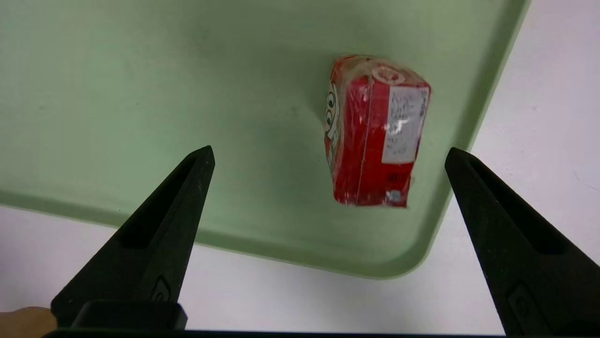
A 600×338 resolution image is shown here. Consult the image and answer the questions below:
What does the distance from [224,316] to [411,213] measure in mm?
200

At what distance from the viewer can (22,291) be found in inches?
12.39

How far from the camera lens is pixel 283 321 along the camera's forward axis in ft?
0.921

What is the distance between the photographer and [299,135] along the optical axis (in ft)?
0.661

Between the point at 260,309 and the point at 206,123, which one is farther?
the point at 260,309

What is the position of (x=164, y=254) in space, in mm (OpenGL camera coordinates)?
(-35, -21, -77)

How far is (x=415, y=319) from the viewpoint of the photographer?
0.849 ft

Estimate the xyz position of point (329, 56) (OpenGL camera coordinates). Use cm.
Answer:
(1.6, 6.7, -17.8)

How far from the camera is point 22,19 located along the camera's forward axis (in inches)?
7.55

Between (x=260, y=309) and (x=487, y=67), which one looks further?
(x=260, y=309)

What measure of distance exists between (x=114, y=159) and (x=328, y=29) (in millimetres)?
181

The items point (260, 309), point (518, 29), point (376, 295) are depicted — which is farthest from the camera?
point (260, 309)

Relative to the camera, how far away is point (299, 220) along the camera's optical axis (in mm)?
230

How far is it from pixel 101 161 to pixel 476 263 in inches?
11.61

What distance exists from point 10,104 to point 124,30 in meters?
0.114

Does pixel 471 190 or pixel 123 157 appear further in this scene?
pixel 123 157

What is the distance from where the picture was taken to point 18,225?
273 mm

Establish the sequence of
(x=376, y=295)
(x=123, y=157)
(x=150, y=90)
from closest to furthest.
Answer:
(x=150, y=90), (x=123, y=157), (x=376, y=295)

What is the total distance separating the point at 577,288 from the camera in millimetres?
63

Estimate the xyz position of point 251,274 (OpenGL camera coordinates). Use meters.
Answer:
(-0.044, -0.089, -0.261)

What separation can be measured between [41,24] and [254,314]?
27.2cm

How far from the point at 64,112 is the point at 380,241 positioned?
249mm

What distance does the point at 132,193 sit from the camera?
0.239m
